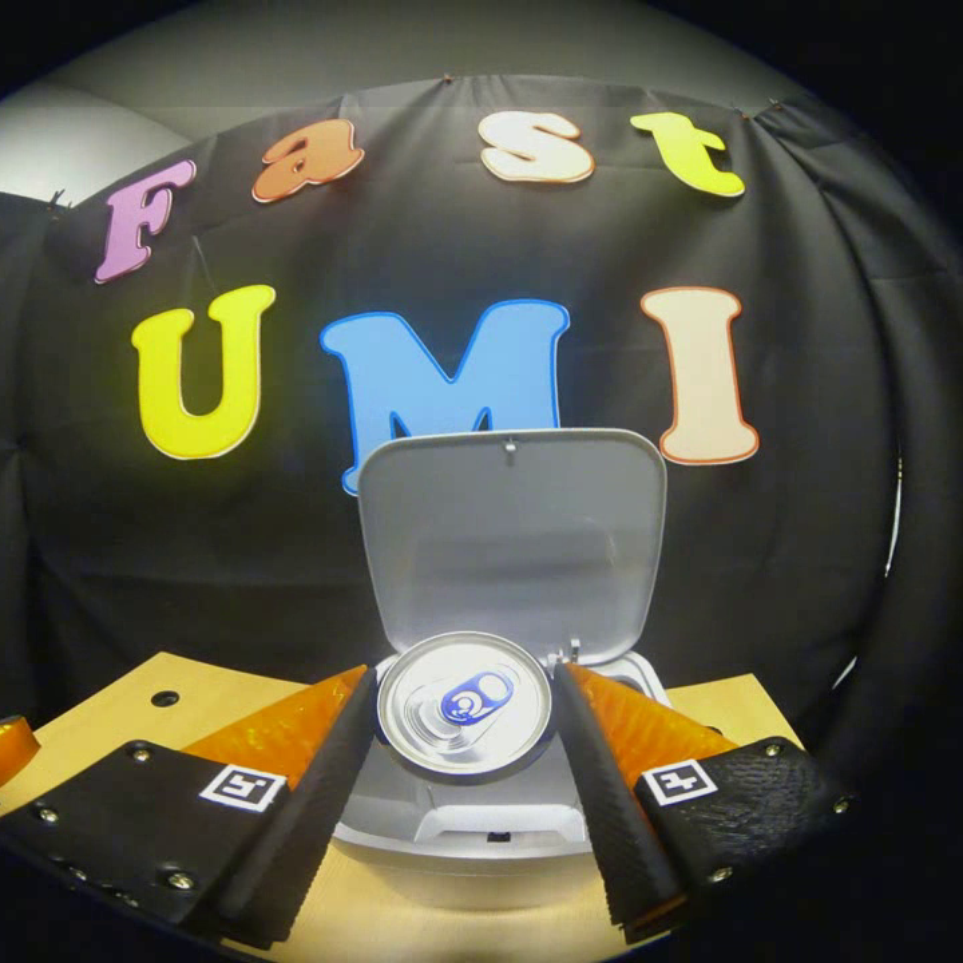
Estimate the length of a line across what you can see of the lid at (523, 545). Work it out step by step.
Real span ~ 19.5 cm
Edges: (365, 545), (660, 545)
Span in pixels = 660 - 365 = 295 px
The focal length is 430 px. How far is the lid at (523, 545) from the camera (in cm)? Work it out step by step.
Distance = focal length * real span / span in pixels = 430 * 19.5 / 295 = 28.4 cm
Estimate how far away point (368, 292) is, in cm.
51.4
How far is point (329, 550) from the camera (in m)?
0.59
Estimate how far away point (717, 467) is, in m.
0.53
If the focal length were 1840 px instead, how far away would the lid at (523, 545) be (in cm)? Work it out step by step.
Distance = focal length * real span / span in pixels = 1840 * 19.5 / 295 = 121.6 cm
